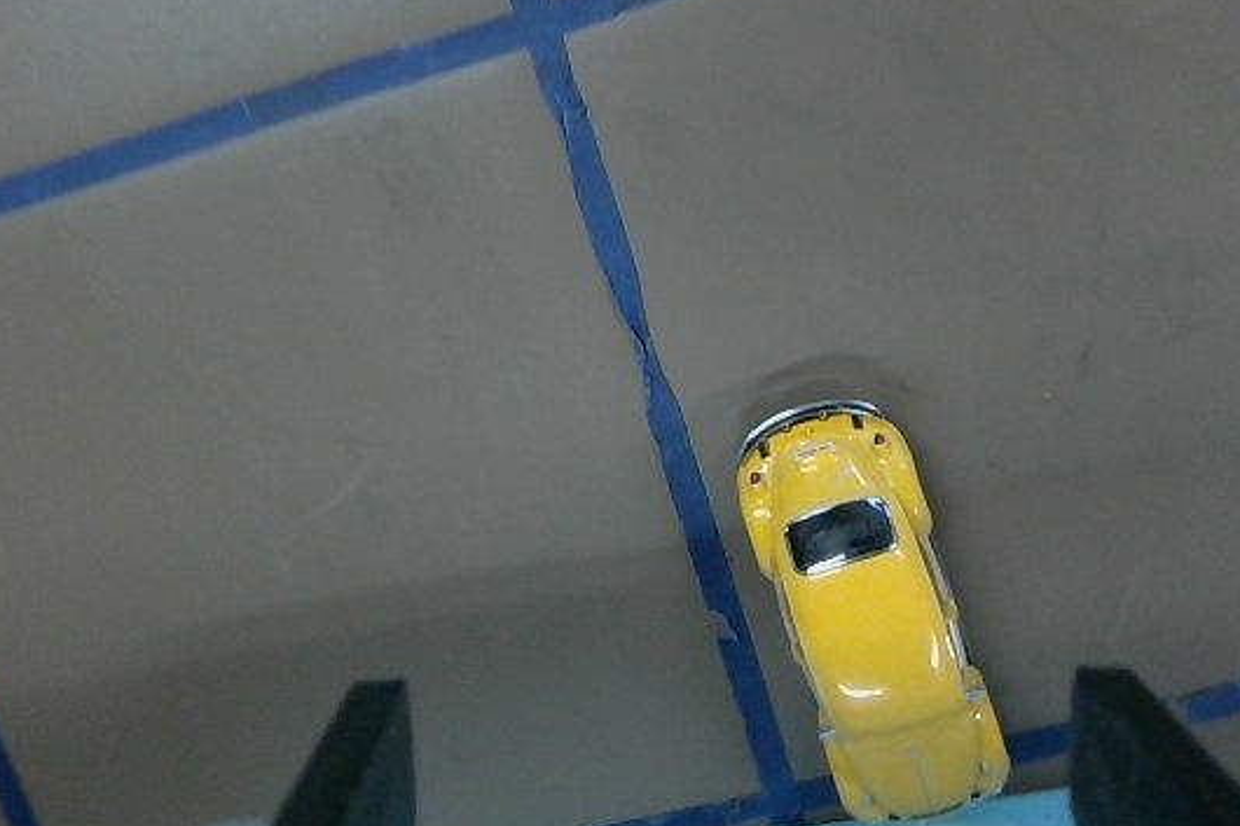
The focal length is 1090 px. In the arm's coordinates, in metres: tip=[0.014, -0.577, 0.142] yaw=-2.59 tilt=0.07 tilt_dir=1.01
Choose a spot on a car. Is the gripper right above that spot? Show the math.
Car: at (864, 616)
Spot straight below the gripper: (729, 439)
Gap right in the image ≈ 0.032 m
Gap up in the image ≈ -0.035 m
Image right, in the arm's axes = (cos(yaw), sin(yaw)) = (cos(-2.59), sin(-2.59)) = (-0.852, -0.524)
Image up, in the arm's axes = (-sin(yaw), cos(yaw)) = (0.524, -0.852)
Move = gap right · image right + gap up · image up = 0.032 · (-0.852, -0.524) + (-0.035) · (0.524, -0.852) = (-0.046, 0.013) m
Target = tip + move = (0.014, -0.577) + (-0.046, 0.013) = (-0.032, -0.564) m
Distance to move = √((-0.046)² + 0.013²) = 0.048 m
Lined up (within 0.02 m)? 0.048 ≥ 0.02, so no
